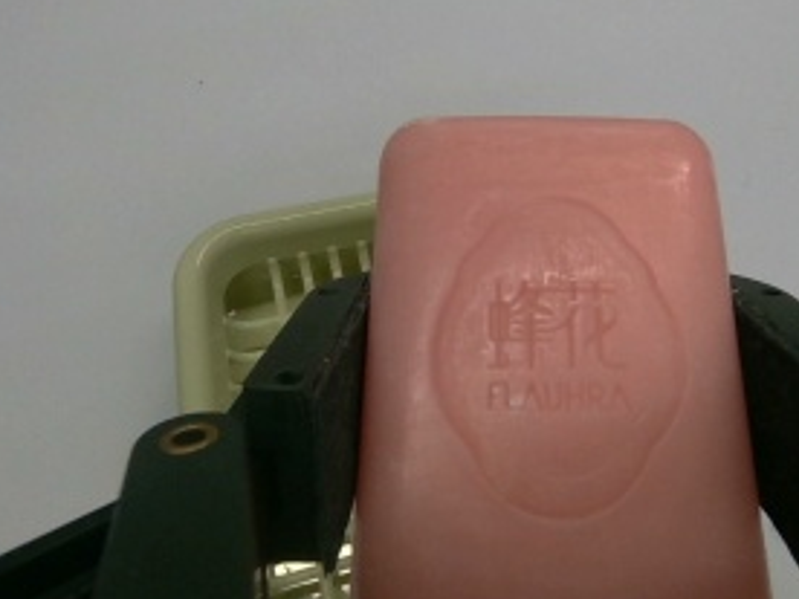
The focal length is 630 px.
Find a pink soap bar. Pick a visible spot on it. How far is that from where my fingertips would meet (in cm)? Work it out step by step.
Where the fingertips would meet: at (528, 325), depth ~ 11.4 cm
Pink soap bar: at (557, 513), depth ~ 7.4 cm
Forward = object depth - fingertip depth = 7.4 - 11.4 = -4.0 cm
Right of the fingertips ~ 0.0 cm
Down from the fingertips ~ 2.0 cm
Straight-line distance = sqrt(forward**2 + right**2 + down**2) = sqrt((-4.0)**2 + 0.0**2 + 2.0**2) = 4.5 cm
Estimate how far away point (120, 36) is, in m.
0.246
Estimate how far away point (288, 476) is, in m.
0.069
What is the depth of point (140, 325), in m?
0.190
